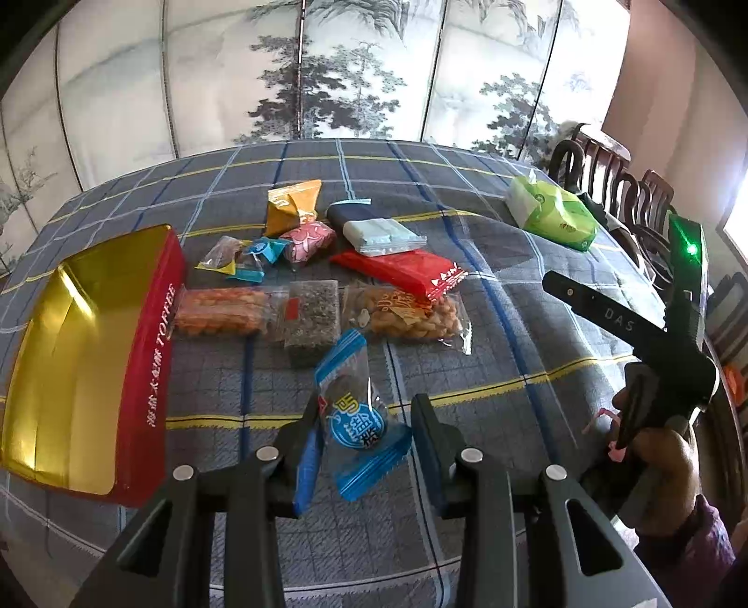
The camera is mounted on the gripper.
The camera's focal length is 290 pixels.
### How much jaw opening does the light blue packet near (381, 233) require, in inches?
roughly 2.4 inches

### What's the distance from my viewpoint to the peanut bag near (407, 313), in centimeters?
Close to 20.8 centimeters.

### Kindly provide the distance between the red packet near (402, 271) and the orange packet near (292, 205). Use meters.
roughly 0.122 meters

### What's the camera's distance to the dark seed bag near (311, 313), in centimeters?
Around 19.1 centimeters.

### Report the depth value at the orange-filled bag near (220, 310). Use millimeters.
Estimated at 195 millimeters.

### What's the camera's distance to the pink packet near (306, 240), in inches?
Its depth is about 9.6 inches.

